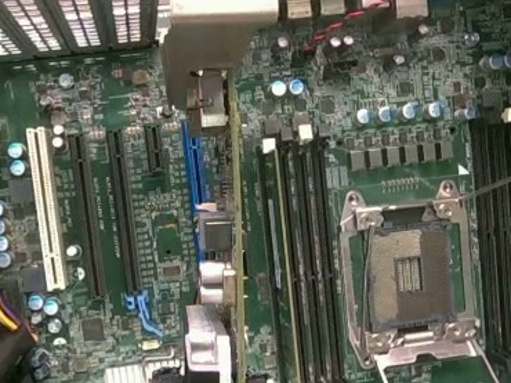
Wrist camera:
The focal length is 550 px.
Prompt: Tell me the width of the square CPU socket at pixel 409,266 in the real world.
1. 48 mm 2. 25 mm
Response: 1

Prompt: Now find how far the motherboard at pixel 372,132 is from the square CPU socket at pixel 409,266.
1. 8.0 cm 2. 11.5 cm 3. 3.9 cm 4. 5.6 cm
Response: 1

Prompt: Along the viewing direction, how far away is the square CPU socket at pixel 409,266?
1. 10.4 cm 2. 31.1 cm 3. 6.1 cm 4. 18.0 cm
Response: 2

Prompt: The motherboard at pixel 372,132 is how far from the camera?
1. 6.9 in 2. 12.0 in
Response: 2

